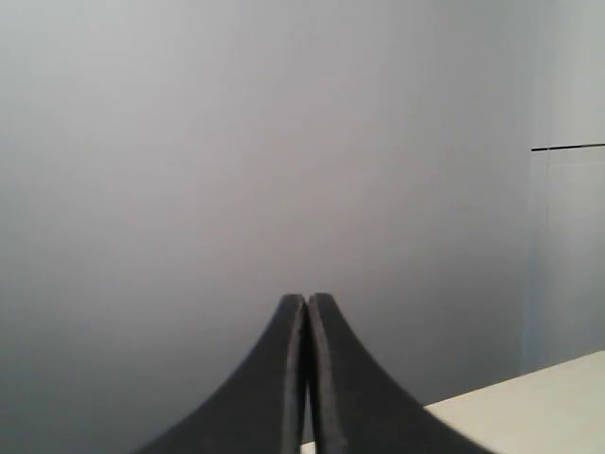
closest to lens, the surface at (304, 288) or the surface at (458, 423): surface at (458, 423)
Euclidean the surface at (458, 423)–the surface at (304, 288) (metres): 0.339
